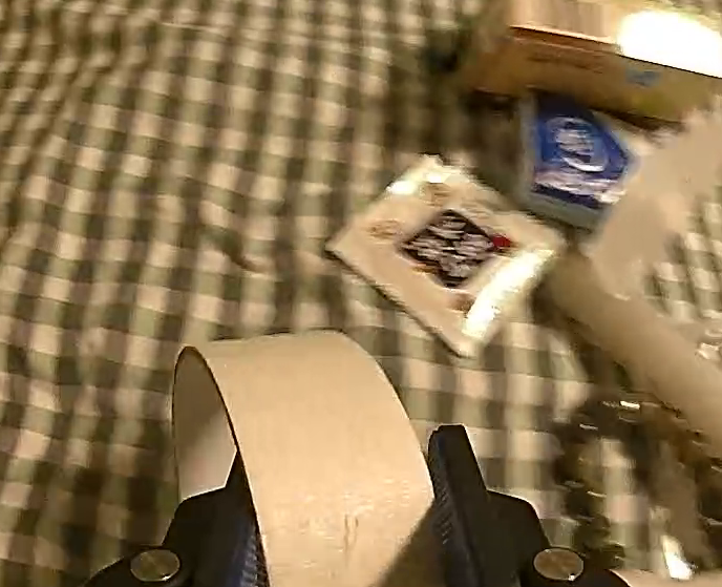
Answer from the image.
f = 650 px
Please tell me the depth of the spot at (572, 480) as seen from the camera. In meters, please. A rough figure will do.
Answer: Around 0.21 meters.
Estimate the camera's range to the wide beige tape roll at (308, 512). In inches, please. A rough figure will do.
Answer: 4 inches from the camera.
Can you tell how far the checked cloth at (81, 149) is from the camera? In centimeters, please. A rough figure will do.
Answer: 25 centimeters.
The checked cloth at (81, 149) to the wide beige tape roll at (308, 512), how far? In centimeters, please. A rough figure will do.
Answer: Best guess: 22 centimeters.
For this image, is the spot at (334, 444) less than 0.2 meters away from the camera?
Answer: Yes.
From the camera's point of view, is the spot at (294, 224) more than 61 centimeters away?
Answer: No.
